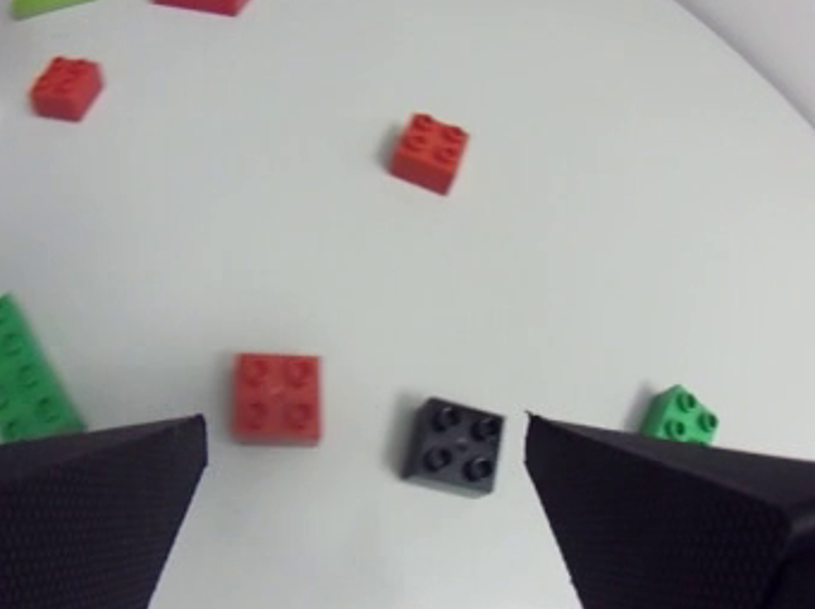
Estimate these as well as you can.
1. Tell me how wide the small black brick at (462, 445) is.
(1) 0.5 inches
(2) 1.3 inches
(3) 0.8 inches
(2)
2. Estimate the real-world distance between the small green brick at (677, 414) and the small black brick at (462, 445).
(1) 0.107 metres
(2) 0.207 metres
(1)
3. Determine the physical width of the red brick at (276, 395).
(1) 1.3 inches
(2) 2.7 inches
(1)
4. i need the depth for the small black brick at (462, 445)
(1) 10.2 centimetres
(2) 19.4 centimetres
(2)
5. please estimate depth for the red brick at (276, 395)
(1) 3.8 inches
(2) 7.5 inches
(2)
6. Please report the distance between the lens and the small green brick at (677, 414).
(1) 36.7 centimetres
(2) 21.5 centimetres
(2)
